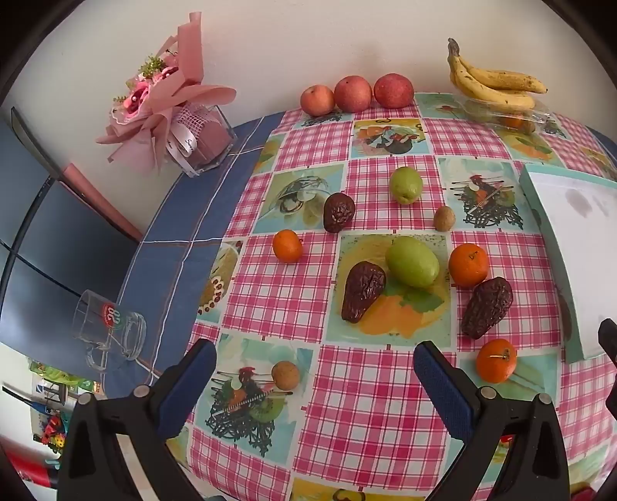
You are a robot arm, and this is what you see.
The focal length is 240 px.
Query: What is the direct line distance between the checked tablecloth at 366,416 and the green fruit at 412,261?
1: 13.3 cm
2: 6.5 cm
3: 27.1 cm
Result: 1: 13.3 cm
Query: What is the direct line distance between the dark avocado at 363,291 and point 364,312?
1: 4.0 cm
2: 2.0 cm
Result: 2: 2.0 cm
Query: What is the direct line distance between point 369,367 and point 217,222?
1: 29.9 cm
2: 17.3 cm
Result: 1: 29.9 cm
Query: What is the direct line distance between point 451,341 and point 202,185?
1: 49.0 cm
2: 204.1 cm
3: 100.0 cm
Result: 1: 49.0 cm
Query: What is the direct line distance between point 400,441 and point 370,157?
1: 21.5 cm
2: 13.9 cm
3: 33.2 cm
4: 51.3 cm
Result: 3: 33.2 cm
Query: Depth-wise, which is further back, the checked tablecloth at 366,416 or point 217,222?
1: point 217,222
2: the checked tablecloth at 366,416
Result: 1: point 217,222
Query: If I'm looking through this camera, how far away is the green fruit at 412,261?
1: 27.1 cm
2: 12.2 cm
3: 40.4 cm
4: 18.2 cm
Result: 4: 18.2 cm
